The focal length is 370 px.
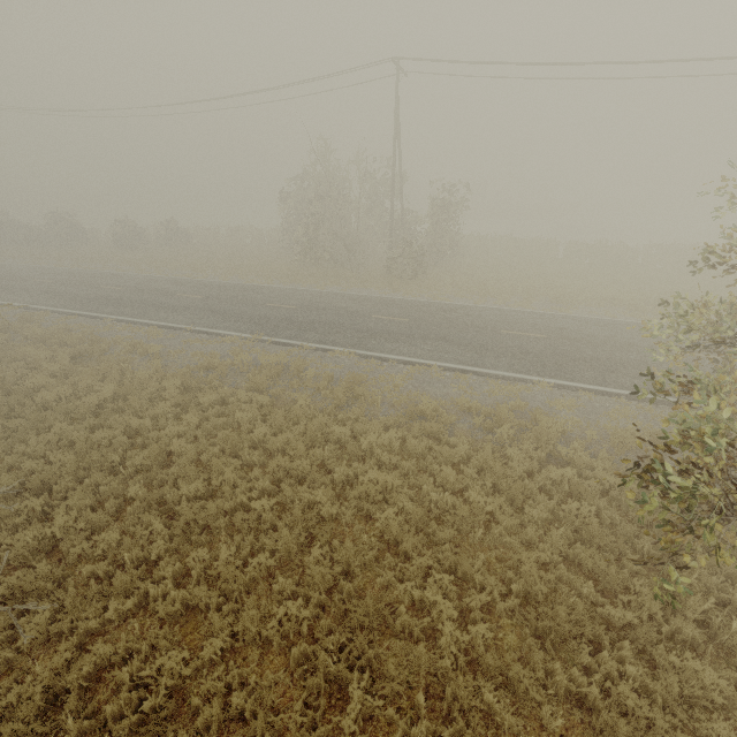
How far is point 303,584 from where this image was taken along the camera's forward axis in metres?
6.47

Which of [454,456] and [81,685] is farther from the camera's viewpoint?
[454,456]

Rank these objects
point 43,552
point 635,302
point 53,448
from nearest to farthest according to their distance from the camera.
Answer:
point 43,552, point 53,448, point 635,302

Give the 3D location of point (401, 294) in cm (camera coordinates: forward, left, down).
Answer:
(2166, -193, -437)

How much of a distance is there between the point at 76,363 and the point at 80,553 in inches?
400

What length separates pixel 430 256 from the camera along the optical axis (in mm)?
27359

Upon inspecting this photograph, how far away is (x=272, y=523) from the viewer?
766 cm

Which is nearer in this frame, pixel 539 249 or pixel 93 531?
pixel 93 531

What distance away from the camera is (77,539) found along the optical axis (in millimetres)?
7160

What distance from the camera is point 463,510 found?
727cm

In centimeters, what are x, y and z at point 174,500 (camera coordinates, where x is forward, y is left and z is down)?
(801, 422, 287)

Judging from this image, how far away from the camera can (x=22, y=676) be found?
5.46 m

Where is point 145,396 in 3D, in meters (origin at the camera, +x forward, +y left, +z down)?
(11.77, 7.11, 0.90)

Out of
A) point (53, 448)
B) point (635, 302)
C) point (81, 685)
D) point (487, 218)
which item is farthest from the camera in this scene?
point (487, 218)

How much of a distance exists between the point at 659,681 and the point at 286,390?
10423 mm

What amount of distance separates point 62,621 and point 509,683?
6.92 meters

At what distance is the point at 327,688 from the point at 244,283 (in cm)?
2187

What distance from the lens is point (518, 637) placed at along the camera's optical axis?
586cm

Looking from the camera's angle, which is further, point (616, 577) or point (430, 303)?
point (430, 303)

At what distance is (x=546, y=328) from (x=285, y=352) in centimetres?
1118

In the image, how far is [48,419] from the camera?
10.5m
